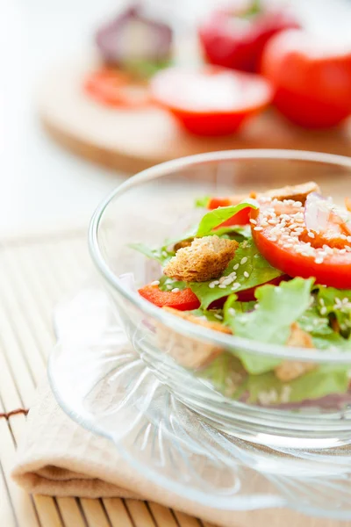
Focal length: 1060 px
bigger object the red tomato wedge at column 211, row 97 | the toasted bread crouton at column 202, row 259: red tomato wedge
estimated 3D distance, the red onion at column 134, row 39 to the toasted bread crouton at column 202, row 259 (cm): 36.9
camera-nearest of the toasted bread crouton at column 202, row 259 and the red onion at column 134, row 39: toasted bread crouton
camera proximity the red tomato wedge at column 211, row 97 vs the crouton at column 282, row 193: crouton
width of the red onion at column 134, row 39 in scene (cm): 4.9
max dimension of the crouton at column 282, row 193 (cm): 3.2
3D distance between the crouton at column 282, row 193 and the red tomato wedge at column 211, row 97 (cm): 23.6
